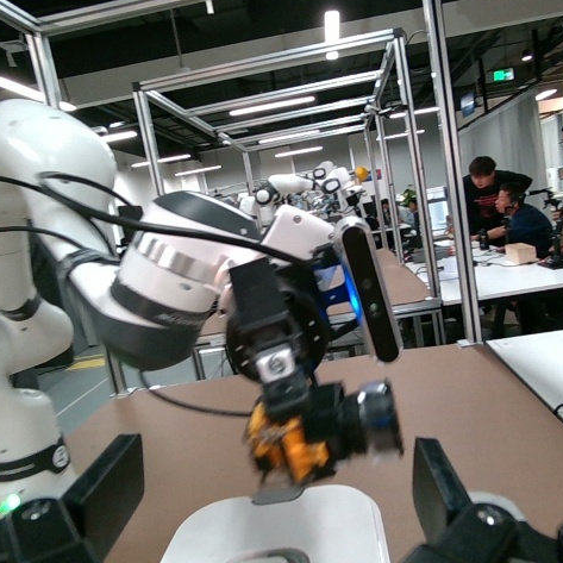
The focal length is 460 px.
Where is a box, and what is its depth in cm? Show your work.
Pixel: (274, 533)
Opposite edges: (182, 523), (382, 523)
Apparent size = 382 - 182 = 200 px
Physical size ~ 23.0 cm
Distance from the camera = focal length * physical size / apparent size = 460 * 23.0 / 200 = 52.9 cm
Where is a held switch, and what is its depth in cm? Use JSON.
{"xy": [310, 435], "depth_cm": 31.0}
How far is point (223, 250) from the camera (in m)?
0.380
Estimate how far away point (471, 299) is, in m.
1.425
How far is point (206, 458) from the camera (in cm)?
99.0
